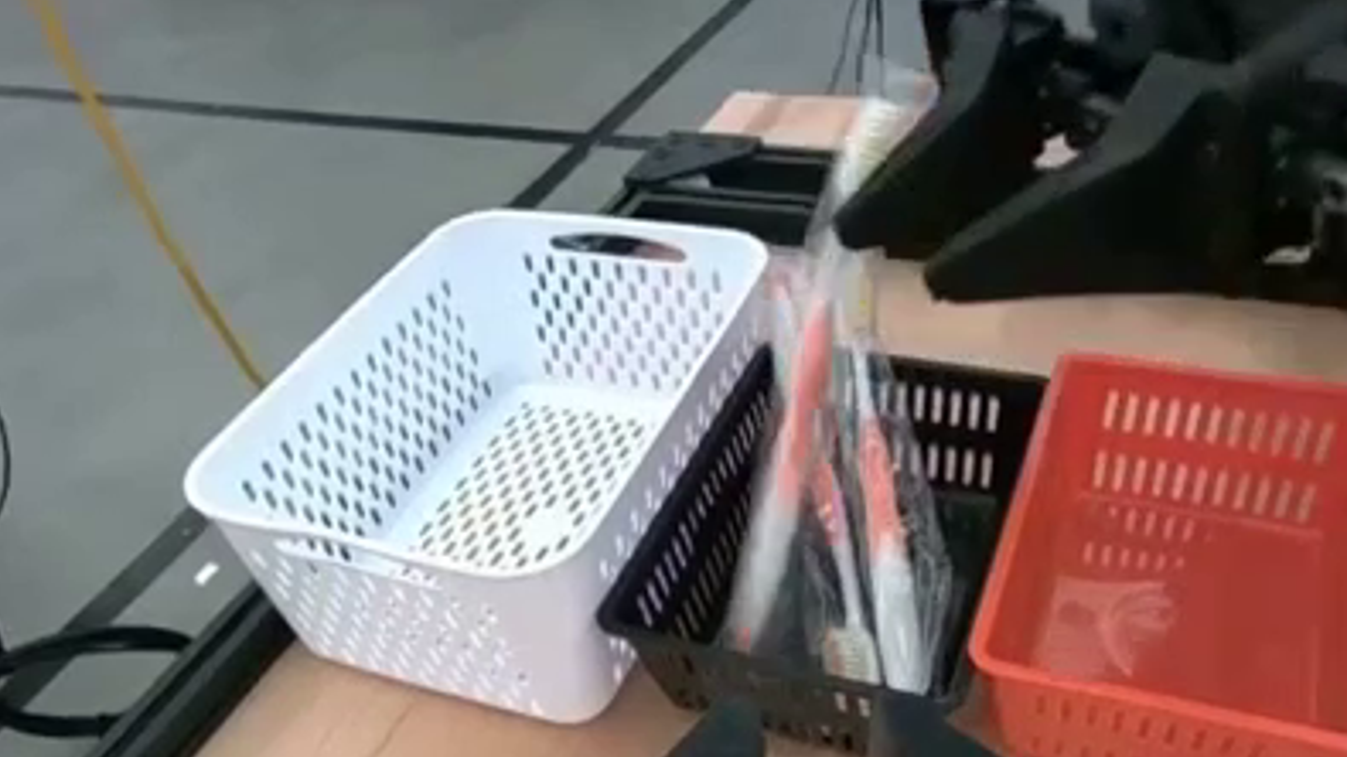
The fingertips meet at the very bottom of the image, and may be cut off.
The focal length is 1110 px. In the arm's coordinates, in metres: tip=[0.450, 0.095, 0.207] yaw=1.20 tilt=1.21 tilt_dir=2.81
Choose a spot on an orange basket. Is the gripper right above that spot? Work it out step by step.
Orange basket: pixel (1198, 618)
Spot straight below the gripper: below the image
Error right in the image ≈ 0.136 m
Error up in the image ≈ 0.197 m
Image right, in the arm's axes = (cos(yaw), sin(yaw)) = (cos(1.20), sin(1.20)) = (0.362, 0.932)
Image up, in the arm's axes = (-sin(yaw), cos(yaw)) = (-0.932, 0.362)
Move = error right × image right + error up × image up = 0.136 × (0.362, 0.932) + 0.197 × (-0.932, 0.362) = (-0.134, 0.198) m
Goal = tip + move = (0.450, 0.095) + (-0.134, 0.198) = (0.316, 0.293) m
Length of the move = √((-0.134)² + 0.198²) = 0.239 m
Lined up (within 0.02 m)? 0.239 ≥ 0.02, so no
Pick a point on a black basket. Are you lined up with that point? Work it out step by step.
Black basket: pixel (973, 407)
Spot straight below the gripper: below the image
Error right in the image ≈ 0.072 m
Error up in the image ≈ 0.271 m
Image right, in the arm's axes = (cos(yaw), sin(yaw)) = (cos(1.20), sin(1.20)) = (0.362, 0.932)
Image up, in the arm's axes = (-sin(yaw), cos(yaw)) = (-0.932, 0.362)
Move = error right × image right + error up × image up = 0.072 × (0.362, 0.932) + 0.271 × (-0.932, 0.362) = (-0.227, 0.165) m
Goal = tip + move = (0.450, 0.095) + (-0.227, 0.165) = (0.223, 0.260) m
Length of the move = √((-0.227)² + 0.165²) = 0.281 m
Lined up (within 0.02 m)? 0.281 ≥ 0.02, so no
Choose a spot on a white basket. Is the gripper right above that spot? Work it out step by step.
White basket: pixel (434, 482)
Spot straight below the gripper: below the image
Error right in the image ≈ -0.147 m
Error up in the image ≈ 0.301 m
Image right, in the arm's axes = (cos(yaw), sin(yaw)) = (cos(1.20), sin(1.20)) = (0.362, 0.932)
Image up, in the arm's axes = (-sin(yaw), cos(yaw)) = (-0.932, 0.362)
Move = error right × image right + error up × image up = -0.147 × (0.362, 0.932) + 0.301 × (-0.932, 0.362) = (-0.334, -0.028) m
Goal = tip + move = (0.450, 0.095) + (-0.334, -0.028) = (0.116, 0.067) m
Length of the move = √((-0.334)² + (-0.028)²) = 0.335 m
Lined up (within 0.02 m)? 0.335 ≥ 0.02, so no
